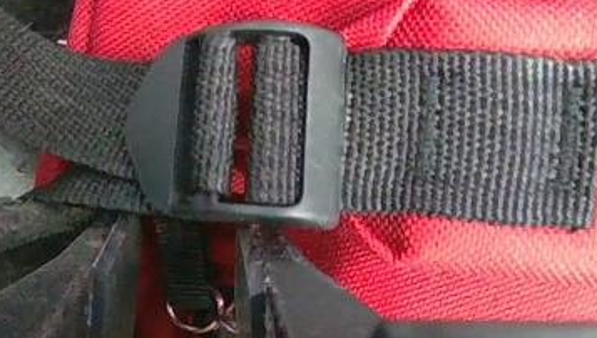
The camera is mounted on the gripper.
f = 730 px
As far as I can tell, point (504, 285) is twelve centimetres from the camera.
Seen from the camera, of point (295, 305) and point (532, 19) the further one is point (532, 19).
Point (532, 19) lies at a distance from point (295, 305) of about six centimetres.
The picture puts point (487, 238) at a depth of twelve centimetres.
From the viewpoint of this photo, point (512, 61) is eleven centimetres away.
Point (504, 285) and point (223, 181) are five centimetres apart.
